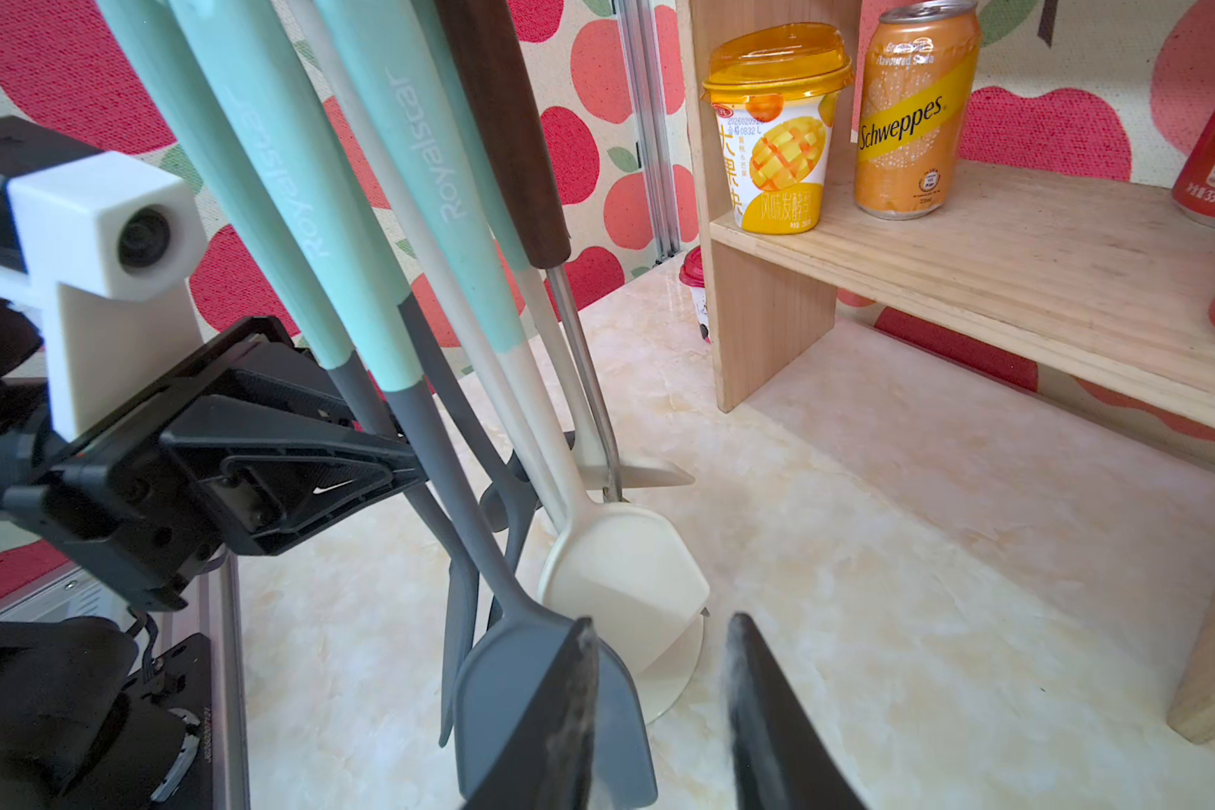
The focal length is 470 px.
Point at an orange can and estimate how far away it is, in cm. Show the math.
Location: (926, 39)
Edge pixels: (862, 97), (963, 115)
Apparent size = sqrt((963 - 862)**2 + (115 - 97)**2) = 103 px
Real size ~ 6.3 cm
Depth = focal length * real size / apparent size = 470 * 6.3 / 103 = 28.7 cm
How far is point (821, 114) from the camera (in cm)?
30.1
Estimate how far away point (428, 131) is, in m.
0.12
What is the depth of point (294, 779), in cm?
33.8
